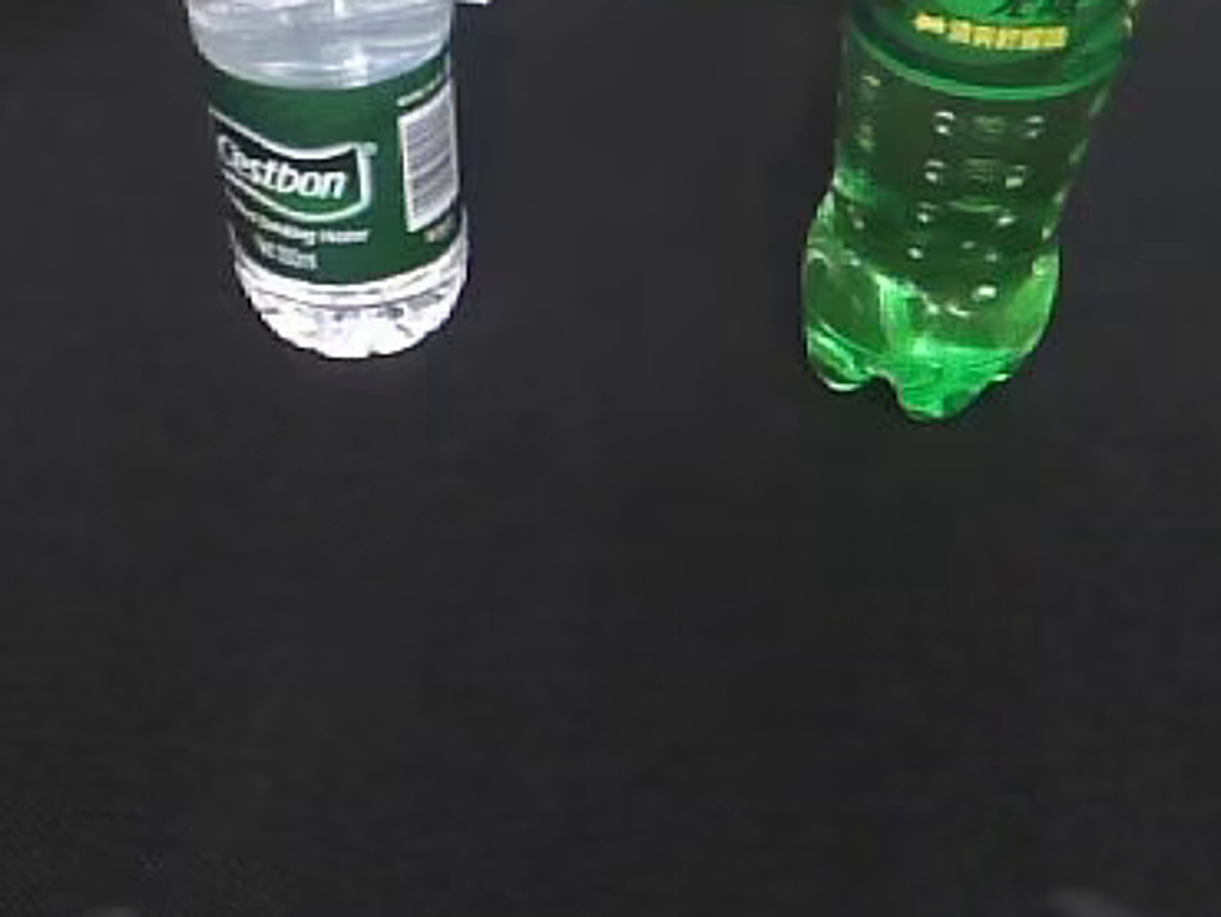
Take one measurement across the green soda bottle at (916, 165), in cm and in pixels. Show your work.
Physical size ≈ 4.2 cm
Edge pixels: (831, 150), (1066, 192)
Size in the image = √((1066 - 831)² + (192 - 150)²) = 239 px
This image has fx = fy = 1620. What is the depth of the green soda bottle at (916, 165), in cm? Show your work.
Distance from the camera = focal length · physical size / size in the image = 1620 · 4.2 / 239 = 28.5 cm
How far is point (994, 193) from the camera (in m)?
0.278
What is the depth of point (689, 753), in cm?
28.1
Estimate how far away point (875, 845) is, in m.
0.271
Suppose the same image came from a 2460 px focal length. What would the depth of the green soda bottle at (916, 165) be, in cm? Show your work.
Distance from the camera = focal length · physical size / size in the image = 2460 · 4.2 / 239 = 43.2 cm
